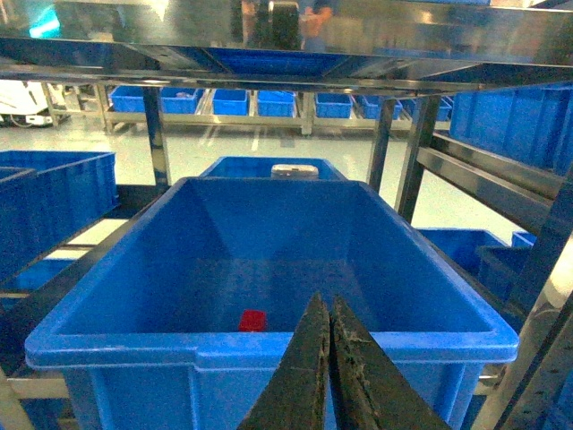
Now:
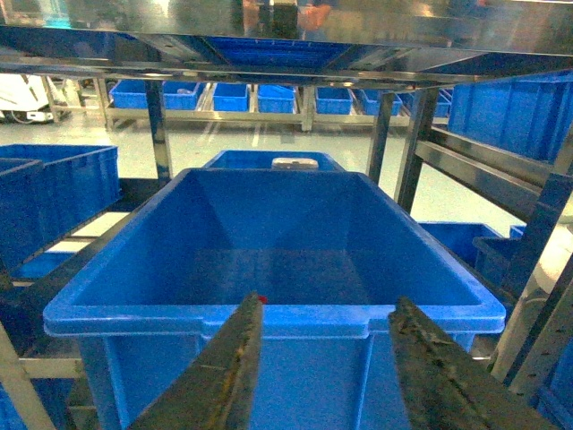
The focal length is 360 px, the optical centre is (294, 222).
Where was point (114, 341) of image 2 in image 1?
[101, 373]
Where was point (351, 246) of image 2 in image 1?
[352, 257]
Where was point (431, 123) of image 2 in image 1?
[433, 129]
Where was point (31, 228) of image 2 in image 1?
[25, 239]
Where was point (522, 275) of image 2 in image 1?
[531, 289]
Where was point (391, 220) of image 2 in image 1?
[393, 232]
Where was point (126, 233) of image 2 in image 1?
[121, 247]
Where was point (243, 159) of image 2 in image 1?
[242, 165]
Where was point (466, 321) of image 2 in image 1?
[476, 350]
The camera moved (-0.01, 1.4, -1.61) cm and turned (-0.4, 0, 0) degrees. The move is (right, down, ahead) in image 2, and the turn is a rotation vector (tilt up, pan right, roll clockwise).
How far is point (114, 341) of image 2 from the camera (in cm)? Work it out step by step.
Match in image 1: (101, 373)
Lens distortion: small
Without the rotation = (101, 373) rotated by (0.4, 0, 0) degrees = (102, 370)
Disparity in y = 370 - 341 = 29 px
Pixels from centre = 370 - 222 = 148 px
Depth = (focal length × move down - pixels from centre × move ahead) / disparity = (360 × 1.4 - 148 × (-1.61)) / 29 = (504 - (-238.28)) / 29 = 742.28 / 29 = 25.6 cm
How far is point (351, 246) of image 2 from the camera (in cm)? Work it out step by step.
Match in image 1: (352, 257)
Lens distortion: small
Without the rotation = (352, 257) rotated by (0.4, 0, 0) degrees = (352, 254)
Disparity in y = 254 - 246 = 8 px, too small to triangulate
Depth by eye ≈ 72.5 cm
